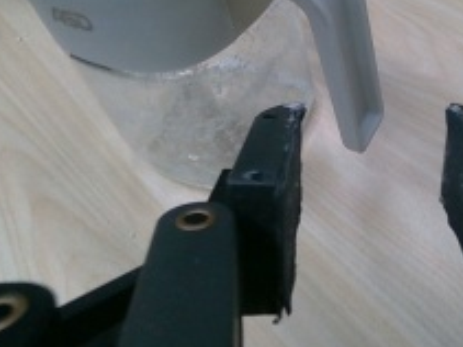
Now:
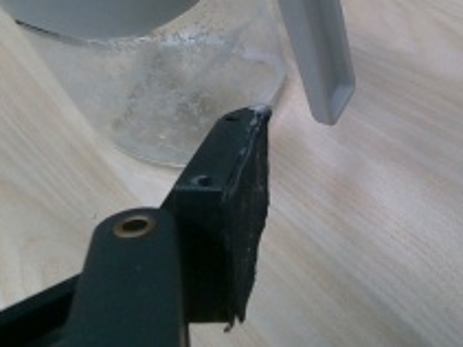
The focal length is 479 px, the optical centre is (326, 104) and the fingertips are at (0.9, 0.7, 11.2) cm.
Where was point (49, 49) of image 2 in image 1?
[97, 79]
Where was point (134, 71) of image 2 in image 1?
[176, 101]
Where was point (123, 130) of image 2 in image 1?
[161, 153]
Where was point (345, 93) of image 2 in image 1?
[374, 120]
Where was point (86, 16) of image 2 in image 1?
[135, 52]
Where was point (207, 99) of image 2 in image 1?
[242, 127]
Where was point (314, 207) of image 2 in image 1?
[343, 230]
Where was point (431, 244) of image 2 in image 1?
[456, 269]
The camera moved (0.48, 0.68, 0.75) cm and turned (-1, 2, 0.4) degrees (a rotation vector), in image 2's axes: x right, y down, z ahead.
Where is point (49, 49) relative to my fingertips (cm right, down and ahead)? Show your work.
Match in image 1: (97, 79)
Lens distortion: small
With the camera's turn undone = (97, 79) rotated by (1, -2, -0.4) degrees = (76, 72)
Shift in x = 76 - 49 = 27 px
Pixels from centre = 76 - 326 = -250 px
Depth = (focal length · move right - pixels from centre · move ahead) / shift = (479 · 0.48 - (-250) · 0.75) / 27 = (229.92 - (-187.5)) / 27 = 417.42 / 27 = 15.5 cm
Right of the camera = (x - centre x) · depth / focal length = (49 - 326) · 15.5 / 479 = -9.0 cm
Down from the camera = (y - centre y) · depth / focal length = (49 - 104) · 15.5 / 479 = -1.8 cm
Offset = (right, down, depth) - fingertips = (-9.0, -1.8, 15.5) - (0.9, 0.7, 11.2) = (-9.9, -2.5, 4.3) cm
Between the fingers? no
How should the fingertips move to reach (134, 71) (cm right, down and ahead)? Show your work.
Match in image 1: (176, 101)
Lens distortion: small
With the camera's turn undone = (176, 101) rotated by (1, -2, -0.4) degrees = (157, 94)
Shift in x = 157 - 134 = 23 px
Pixels from centre = 157 - 326 = -169 px
Depth = (focal length · move right - pixels from centre · move ahead) / shift = (479 · 0.48 - (-169) · 0.75) / 23 = (229.92 - (-126.75)) / 23 = 356.67 / 23 = 15.5 cm
Right of the camera = (x - centre x) · depth / focal length = (134 - 326) · 15.5 / 479 = -6.2 cm
Down from the camera = (y - centre y) · depth / focal length = (71 - 104) · 15.5 / 479 = -1.1 cm
Offset = (right, down, depth) - fingertips = (-6.2, -1.1, 15.5) - (0.9, 0.7, 11.2) = (-7.1, -1.8, 4.3) cm
Between the fingers? no
